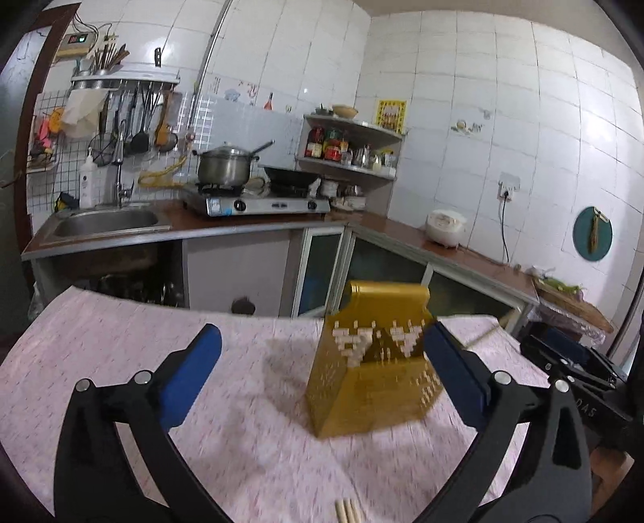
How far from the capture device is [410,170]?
5.426ft

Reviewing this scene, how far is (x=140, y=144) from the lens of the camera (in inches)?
31.34

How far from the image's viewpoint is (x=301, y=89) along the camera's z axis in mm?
1451

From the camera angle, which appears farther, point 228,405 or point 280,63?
point 280,63

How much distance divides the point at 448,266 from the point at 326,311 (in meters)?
0.837

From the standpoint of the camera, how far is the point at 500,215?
127.2cm

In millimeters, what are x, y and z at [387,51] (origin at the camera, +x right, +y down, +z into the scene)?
(567, -1750, 1528)

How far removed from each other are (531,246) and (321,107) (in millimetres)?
1679

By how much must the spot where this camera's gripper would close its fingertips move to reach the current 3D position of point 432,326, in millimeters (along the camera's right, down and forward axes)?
(50, -3, -30)

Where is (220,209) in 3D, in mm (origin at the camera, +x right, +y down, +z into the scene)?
(-381, -177, 875)

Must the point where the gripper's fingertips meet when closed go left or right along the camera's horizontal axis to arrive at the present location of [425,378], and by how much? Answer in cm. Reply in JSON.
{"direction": "right", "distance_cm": 10.7}

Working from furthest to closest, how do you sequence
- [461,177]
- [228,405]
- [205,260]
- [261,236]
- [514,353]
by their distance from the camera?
[461,177]
[261,236]
[205,260]
[514,353]
[228,405]

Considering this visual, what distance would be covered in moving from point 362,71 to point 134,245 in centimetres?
215.9

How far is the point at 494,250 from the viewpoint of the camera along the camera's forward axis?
1329 millimetres

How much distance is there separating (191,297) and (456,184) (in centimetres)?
166.2

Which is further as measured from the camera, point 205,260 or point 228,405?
point 205,260

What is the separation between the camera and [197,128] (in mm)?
1083

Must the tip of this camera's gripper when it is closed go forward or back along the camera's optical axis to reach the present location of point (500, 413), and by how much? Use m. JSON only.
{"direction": "back", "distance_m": 0.084}

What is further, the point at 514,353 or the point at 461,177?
the point at 461,177

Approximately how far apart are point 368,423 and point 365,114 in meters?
2.116

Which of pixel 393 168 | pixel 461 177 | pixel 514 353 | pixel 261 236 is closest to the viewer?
pixel 514 353

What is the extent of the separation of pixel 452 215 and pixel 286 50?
1488 mm

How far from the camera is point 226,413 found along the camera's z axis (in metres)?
0.226

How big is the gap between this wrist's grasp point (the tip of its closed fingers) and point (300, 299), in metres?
1.257

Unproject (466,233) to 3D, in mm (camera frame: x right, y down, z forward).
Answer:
(964, -157, 1448)

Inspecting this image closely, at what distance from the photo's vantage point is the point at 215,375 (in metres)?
0.273

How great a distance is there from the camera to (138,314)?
32.8cm
